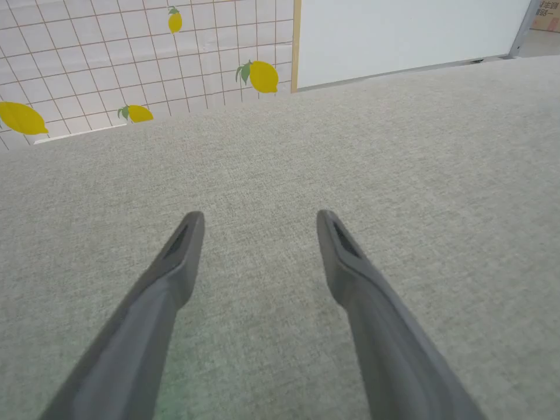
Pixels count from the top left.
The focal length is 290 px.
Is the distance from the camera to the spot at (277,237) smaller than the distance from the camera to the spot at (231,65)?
yes
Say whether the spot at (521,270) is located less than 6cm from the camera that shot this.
no
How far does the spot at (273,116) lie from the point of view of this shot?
23.4cm
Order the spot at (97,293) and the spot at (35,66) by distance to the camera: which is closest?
the spot at (97,293)
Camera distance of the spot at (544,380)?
9.7cm
